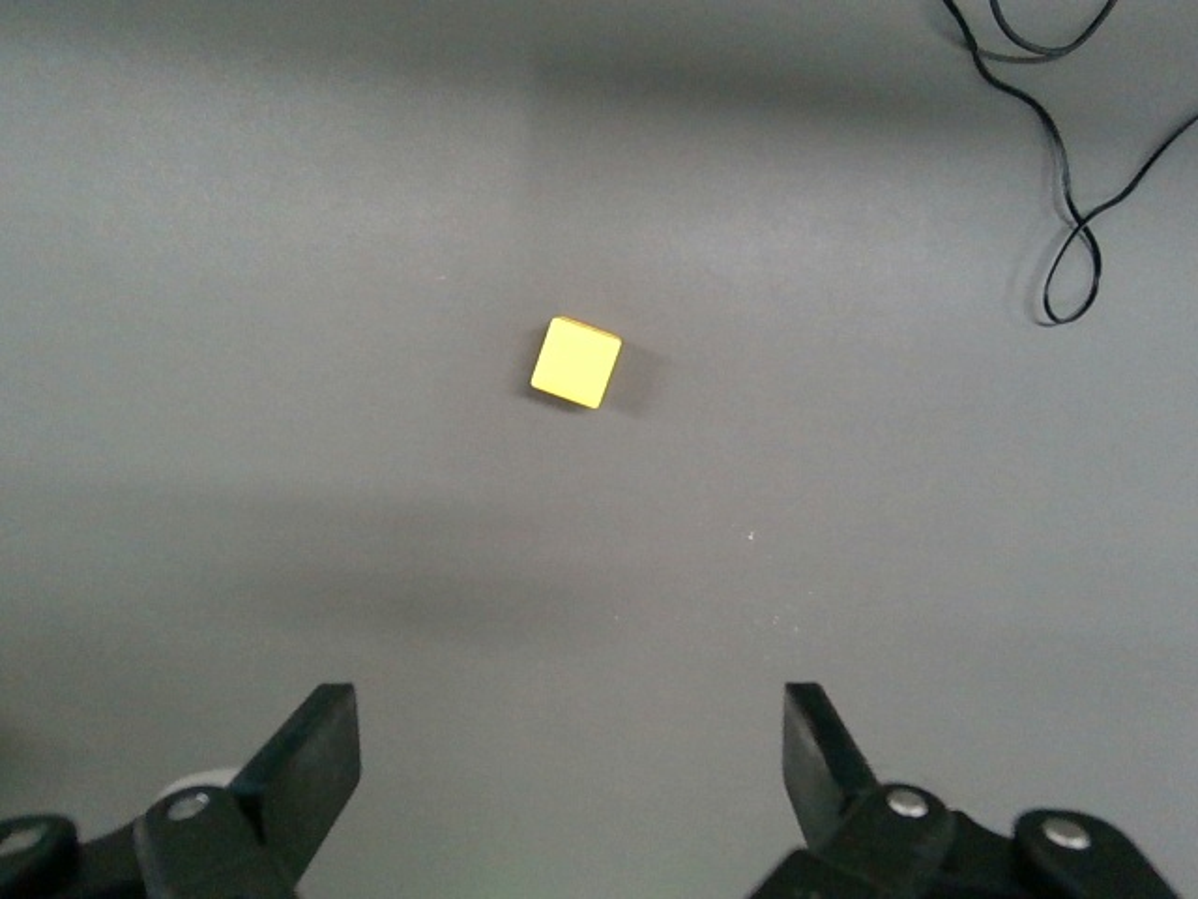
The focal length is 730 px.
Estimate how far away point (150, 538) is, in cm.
58.2
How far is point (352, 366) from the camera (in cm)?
55.3
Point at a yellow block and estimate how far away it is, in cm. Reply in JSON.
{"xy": [575, 364], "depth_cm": 50.0}
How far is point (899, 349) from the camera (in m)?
0.544
